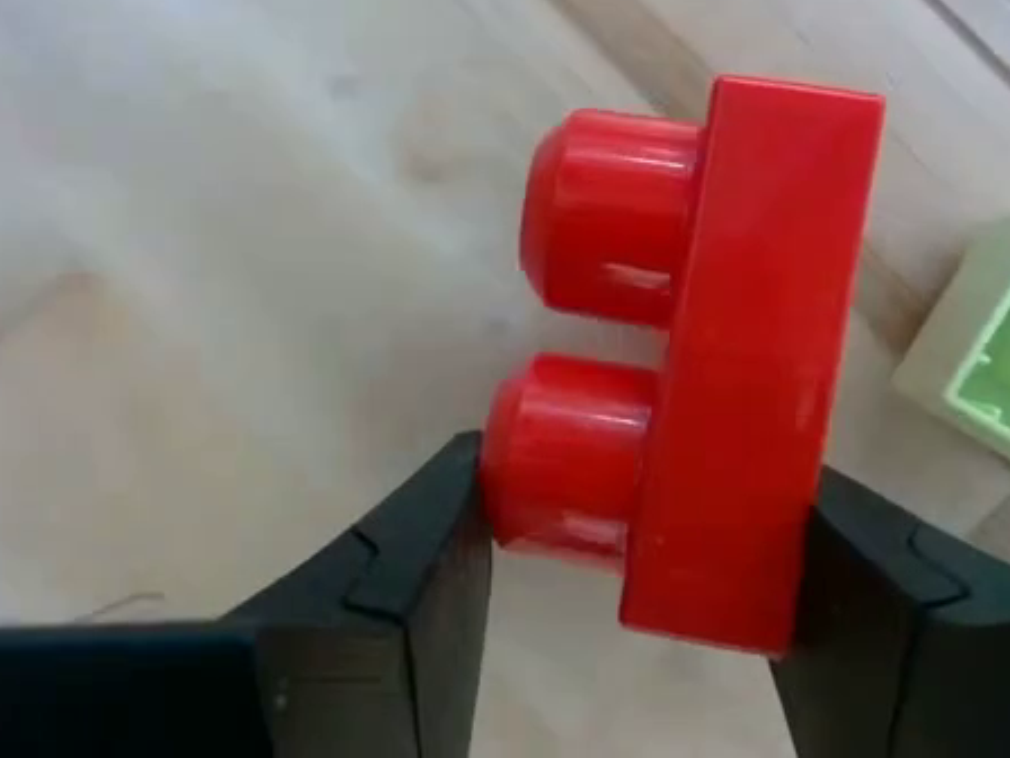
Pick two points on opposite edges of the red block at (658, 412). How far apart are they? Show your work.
Real size ≈ 6.1 cm
Endpoints: (622, 620), (717, 81)
Size in the image = √((717 - 622)² + (620 - 81)²) = 547 px
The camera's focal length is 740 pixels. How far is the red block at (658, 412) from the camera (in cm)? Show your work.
Depth = focal length · real size / size in the image = 740 · 6.1 / 547 = 8.3 cm
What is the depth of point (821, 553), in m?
0.08
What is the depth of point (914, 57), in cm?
12.1
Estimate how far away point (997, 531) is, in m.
0.12
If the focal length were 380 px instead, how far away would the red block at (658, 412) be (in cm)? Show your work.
Depth = focal length · real size / size in the image = 380 · 6.1 / 547 = 4.2 cm
